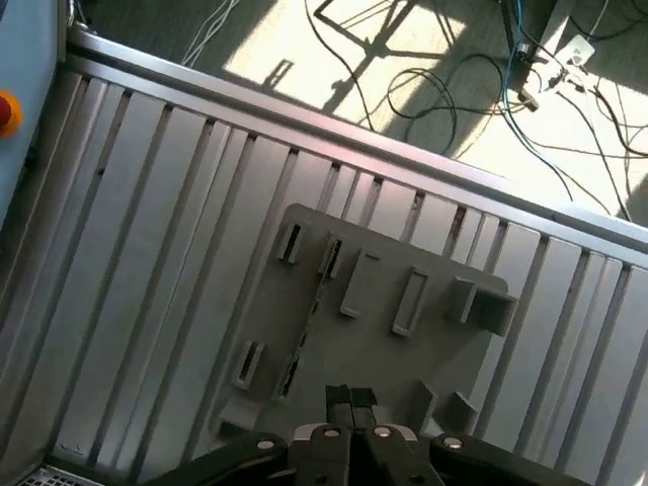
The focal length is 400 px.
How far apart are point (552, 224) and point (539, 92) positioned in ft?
3.430

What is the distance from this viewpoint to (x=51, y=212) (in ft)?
1.160

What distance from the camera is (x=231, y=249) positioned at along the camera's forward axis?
0.355m

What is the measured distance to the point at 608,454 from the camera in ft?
1.165

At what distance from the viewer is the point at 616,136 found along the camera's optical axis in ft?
3.926

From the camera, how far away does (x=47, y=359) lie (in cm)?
35.1

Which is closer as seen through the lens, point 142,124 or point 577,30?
point 142,124

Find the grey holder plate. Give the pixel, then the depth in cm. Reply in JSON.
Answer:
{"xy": [384, 354], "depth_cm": 34.8}

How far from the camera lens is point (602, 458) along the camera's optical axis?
35.5 cm

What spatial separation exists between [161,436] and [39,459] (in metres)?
0.103

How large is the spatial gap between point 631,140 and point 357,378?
1.314 meters

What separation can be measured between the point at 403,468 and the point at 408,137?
1191mm

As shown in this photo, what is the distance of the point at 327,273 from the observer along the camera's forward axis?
13.11 inches

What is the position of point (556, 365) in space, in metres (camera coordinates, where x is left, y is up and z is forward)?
(-0.210, -0.104, 0.356)

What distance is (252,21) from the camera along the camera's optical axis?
1.199m

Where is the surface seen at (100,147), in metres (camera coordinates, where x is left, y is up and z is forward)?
(0.198, 0.091, 0.356)

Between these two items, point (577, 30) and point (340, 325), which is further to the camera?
point (577, 30)
